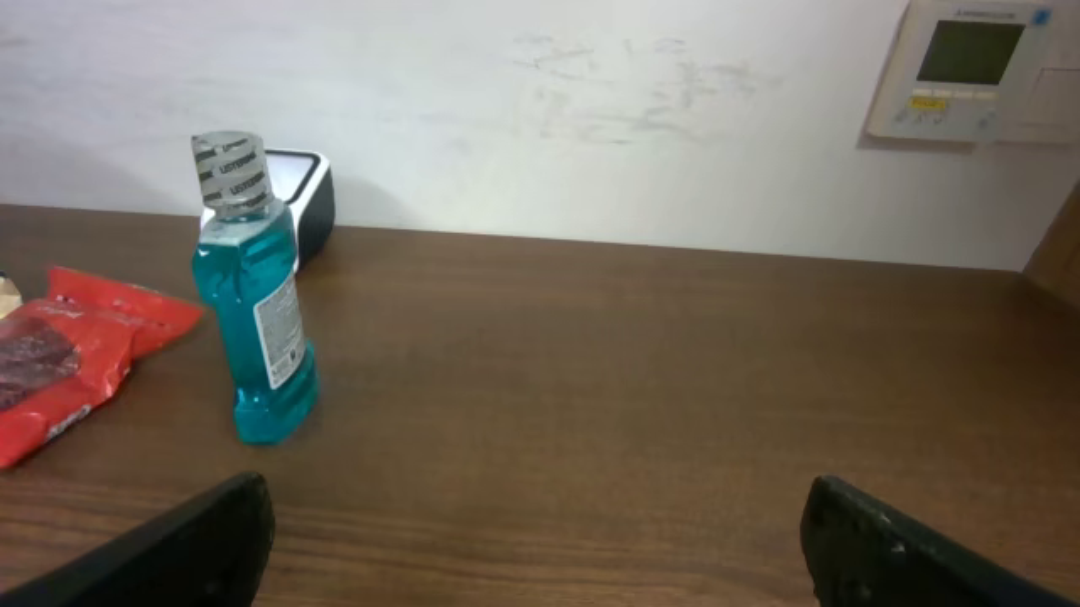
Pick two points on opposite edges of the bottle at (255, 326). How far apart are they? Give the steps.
True size ~ 17.6 cm
Opposite edges: (224, 132), (274, 441)
Size in pixels = sqrt((274 - 224)**2 + (441 - 132)**2) = 313 px
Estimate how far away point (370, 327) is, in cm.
45.0
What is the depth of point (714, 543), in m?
0.29
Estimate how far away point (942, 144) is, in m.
0.57
